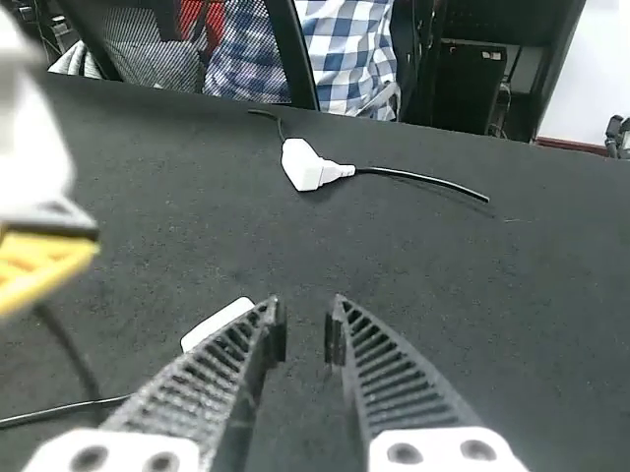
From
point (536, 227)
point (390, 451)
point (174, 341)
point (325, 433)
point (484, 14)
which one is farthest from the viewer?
point (484, 14)

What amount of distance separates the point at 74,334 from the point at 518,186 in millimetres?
347

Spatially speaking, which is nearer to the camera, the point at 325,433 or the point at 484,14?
the point at 325,433

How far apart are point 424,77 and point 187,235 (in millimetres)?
1282

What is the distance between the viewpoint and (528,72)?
1.559 meters

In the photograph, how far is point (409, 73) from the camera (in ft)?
3.494

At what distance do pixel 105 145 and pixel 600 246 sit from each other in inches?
17.38

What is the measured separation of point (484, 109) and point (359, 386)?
5.557 ft

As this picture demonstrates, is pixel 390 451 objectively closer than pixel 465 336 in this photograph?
Yes

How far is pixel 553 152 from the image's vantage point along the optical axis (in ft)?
1.312

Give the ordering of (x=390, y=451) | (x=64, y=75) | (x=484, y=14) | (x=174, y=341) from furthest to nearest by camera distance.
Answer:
(x=484, y=14)
(x=64, y=75)
(x=174, y=341)
(x=390, y=451)

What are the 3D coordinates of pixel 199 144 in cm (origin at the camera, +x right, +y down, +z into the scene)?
(-10.8, -8.5, 44.1)

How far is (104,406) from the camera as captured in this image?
0.249 meters

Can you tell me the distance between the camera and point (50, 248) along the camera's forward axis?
78mm

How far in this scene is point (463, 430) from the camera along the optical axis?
81mm

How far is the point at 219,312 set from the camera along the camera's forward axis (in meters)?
0.290

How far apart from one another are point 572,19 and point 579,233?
55.17 inches

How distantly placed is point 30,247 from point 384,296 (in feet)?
0.795

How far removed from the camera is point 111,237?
348 millimetres

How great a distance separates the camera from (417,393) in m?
0.093

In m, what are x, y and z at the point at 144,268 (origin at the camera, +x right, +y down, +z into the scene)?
(-0.118, 0.028, 0.322)

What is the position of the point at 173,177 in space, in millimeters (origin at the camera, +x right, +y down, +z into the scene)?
(-122, -48, 402)

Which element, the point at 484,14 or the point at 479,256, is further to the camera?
the point at 484,14
